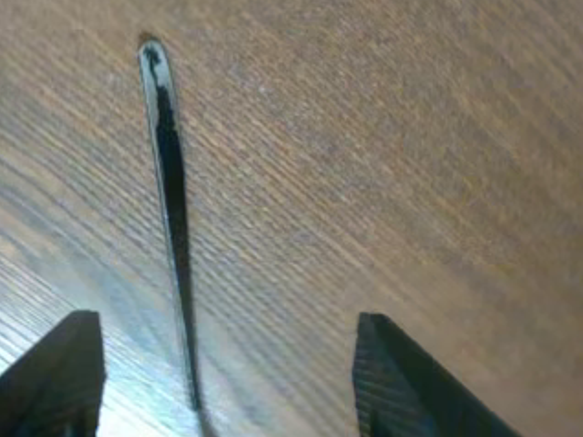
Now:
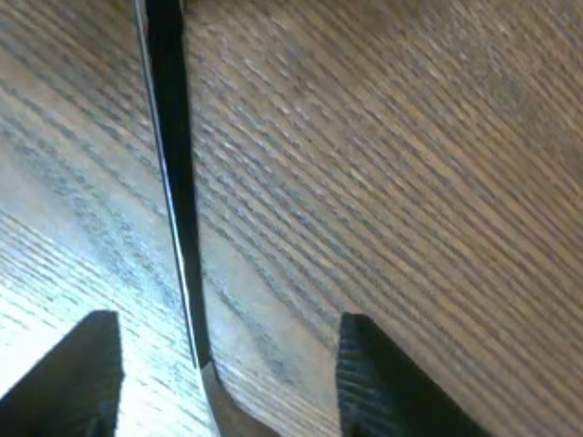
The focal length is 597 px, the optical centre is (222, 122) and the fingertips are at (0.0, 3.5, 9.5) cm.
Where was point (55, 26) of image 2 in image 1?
[104, 175]
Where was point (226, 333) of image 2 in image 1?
[213, 385]
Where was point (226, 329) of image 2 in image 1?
[213, 382]
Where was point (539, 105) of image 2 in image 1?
[415, 218]
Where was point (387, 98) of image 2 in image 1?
[315, 216]
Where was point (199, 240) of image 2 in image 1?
[194, 316]
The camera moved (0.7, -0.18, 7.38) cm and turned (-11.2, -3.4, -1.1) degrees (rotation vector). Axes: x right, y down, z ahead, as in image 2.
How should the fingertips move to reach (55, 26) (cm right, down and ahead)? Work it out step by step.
In image 1: (104, 175)
Lens distortion: small
With the camera's turn undone = (104, 175) rotated by (11.2, 3.4, 1.1) degrees = (140, 56)
Disparity in x = 140 - 55 = 85 px
Pixels from centre = 140 - 222 = -82 px
Depth = (focal length · move right - pixels from centre · move ahead) / disparity = (597 · 0.7 - (-82) · 7.38) / 85 = (417.9 - (-605.16)) / 85 = 1023.06 / 85 = 12.0 cm
Right of the camera = (x - centre x) · depth / focal length = (55 - 222) · 12.0 / 597 = -3.4 cm
Down from the camera = (y - centre y) · depth / focal length = (26 - 122) · 12.0 / 597 = -1.9 cm
Offset = (right, down, depth) - fingertips = (-3.4, -1.9, 12.0) - (0.0, 3.5, 9.5) = (-3.4, -5.4, 2.5) cm
Between the fingers? no
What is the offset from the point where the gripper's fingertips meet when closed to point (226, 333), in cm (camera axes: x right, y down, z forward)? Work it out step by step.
In image 1: (213, 385)
Lens distortion: small
With the camera's turn undone = (213, 385) rotated by (11.2, 3.4, 1.1) degrees = (244, 255)
Disparity in y = 255 - 333 = -78 px
Pixels from centre = 255 - 122 = 133 px
Depth = (focal length · move down - pixels from centre · move ahead) / disparity = (597 · (-0.18) - 133 · 7.38) / (-78) = (-107.46 - 981.54) / (-78) = -1089 / (-78) = 14.0 cm
Right of the camera = (x - centre x) · depth / focal length = (226 - 222) · 14.0 / 597 = 0.1 cm
Down from the camera = (y - centre y) · depth / focal length = (333 - 122) · 14.0 / 597 = 4.9 cm
Offset = (right, down, depth) - fingertips = (0.1, 4.9, 14.0) - (0.0, 3.5, 9.5) = (0.1, 1.4, 4.5) cm
Between the fingers? no
